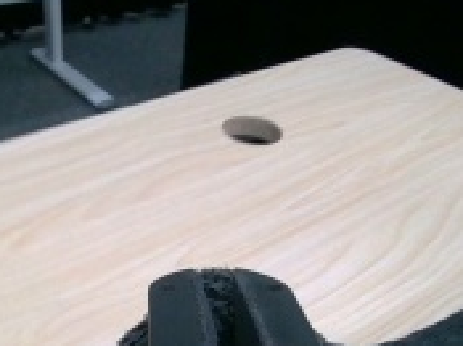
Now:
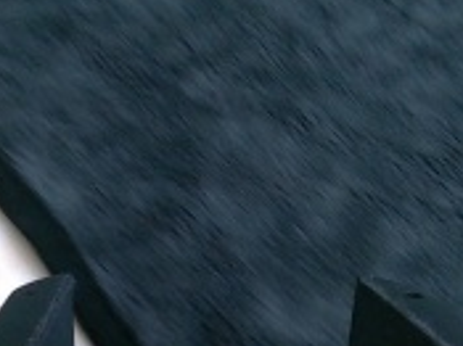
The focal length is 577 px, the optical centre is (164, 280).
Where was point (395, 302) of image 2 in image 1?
on the gripper
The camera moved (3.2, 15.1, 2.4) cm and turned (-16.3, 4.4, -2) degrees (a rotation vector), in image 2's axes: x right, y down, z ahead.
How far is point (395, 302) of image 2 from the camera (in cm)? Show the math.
In image 1: it moves with the camera, so can't triangulate
Depth ≈ 8.9 cm
